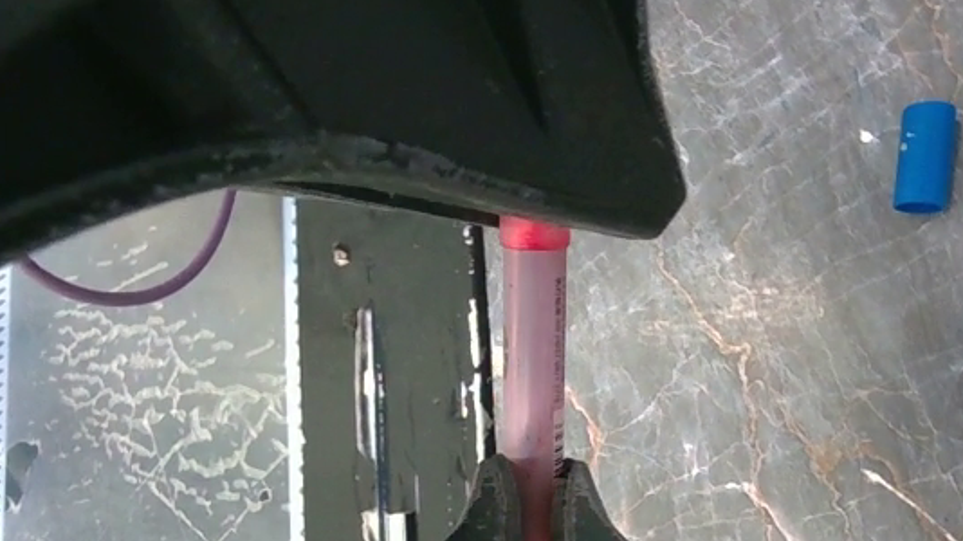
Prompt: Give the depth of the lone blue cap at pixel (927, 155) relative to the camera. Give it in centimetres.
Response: 23.1

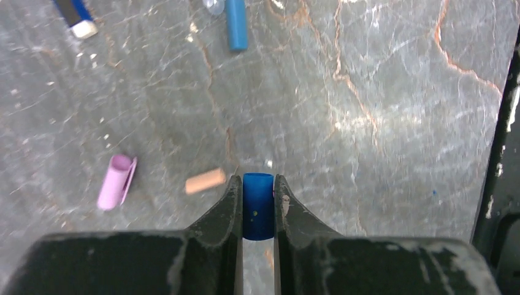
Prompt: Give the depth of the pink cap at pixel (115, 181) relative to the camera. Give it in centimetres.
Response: 19.8

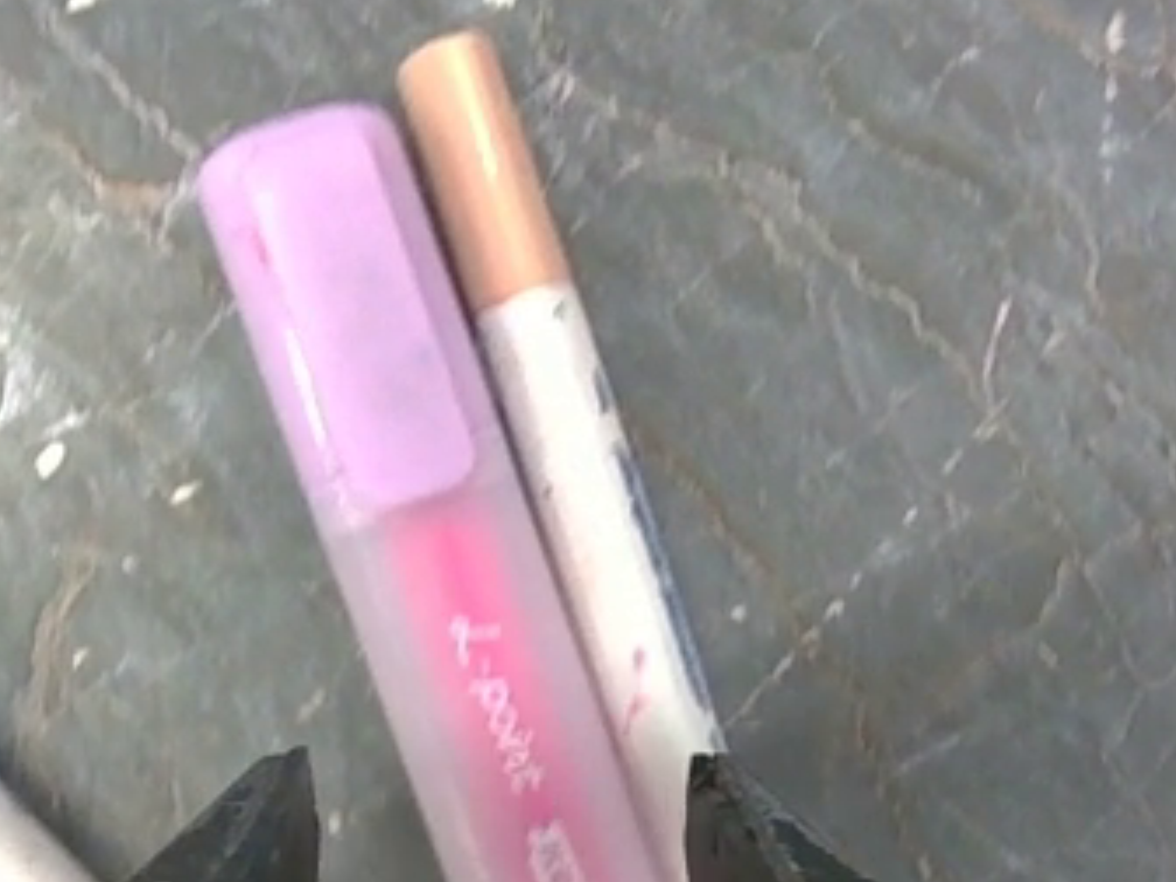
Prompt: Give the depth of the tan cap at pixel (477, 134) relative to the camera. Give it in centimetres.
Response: 17.3

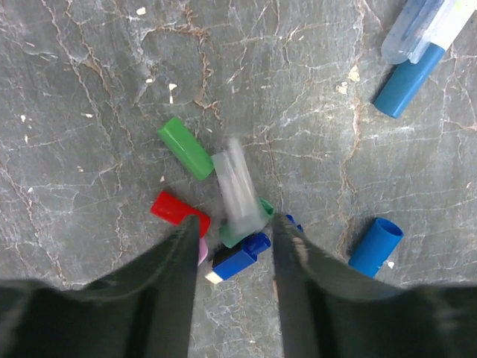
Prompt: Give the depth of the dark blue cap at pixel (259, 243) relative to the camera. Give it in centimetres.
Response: 16.9

